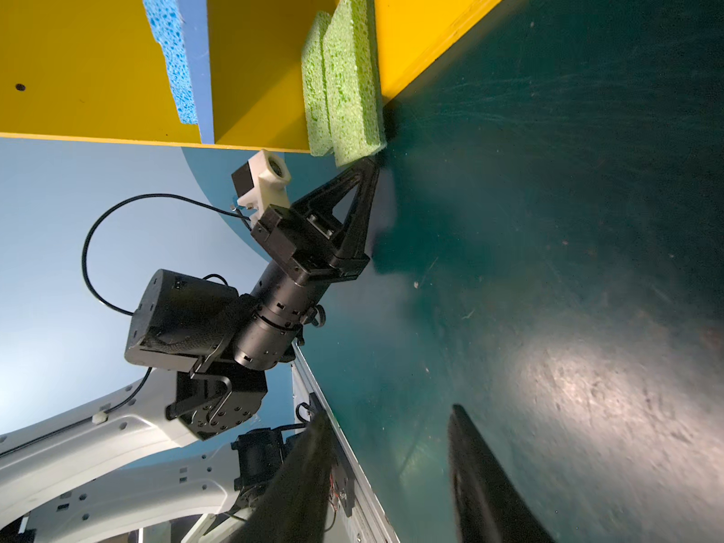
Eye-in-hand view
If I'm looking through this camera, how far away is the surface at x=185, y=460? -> 42.4 cm
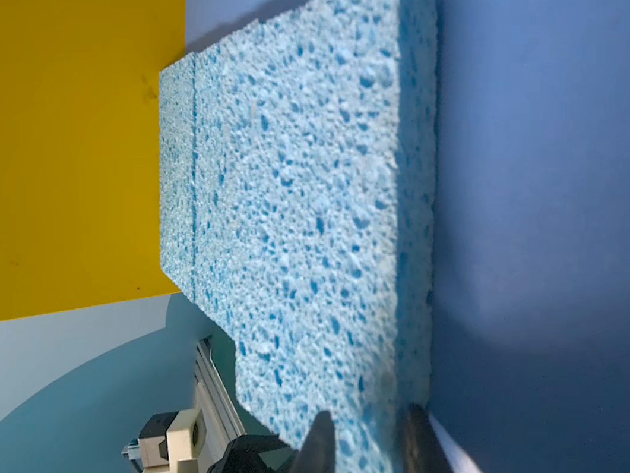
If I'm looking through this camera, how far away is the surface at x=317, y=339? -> 11.2 cm
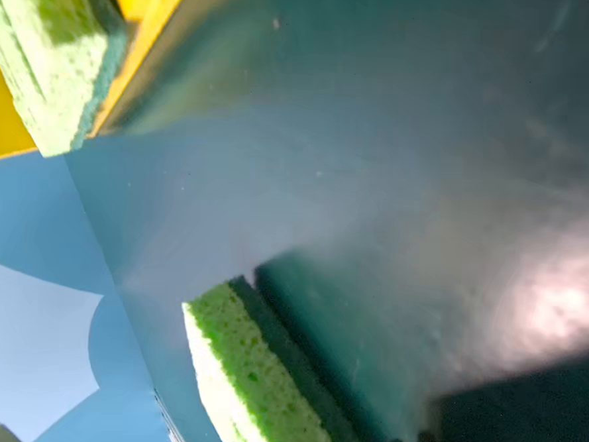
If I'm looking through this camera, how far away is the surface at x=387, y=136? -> 7.4 cm
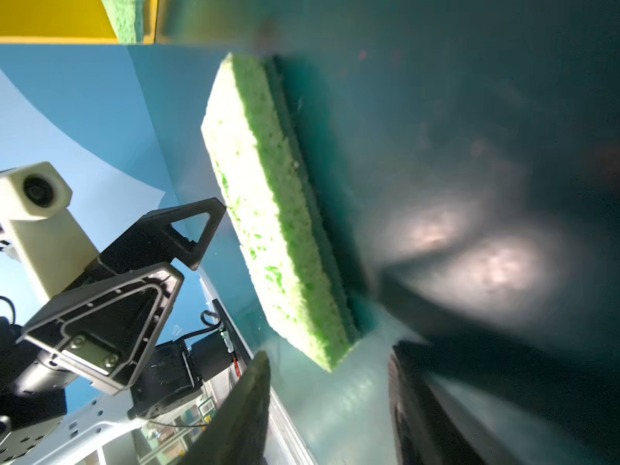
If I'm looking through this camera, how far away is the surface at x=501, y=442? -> 7.2 cm
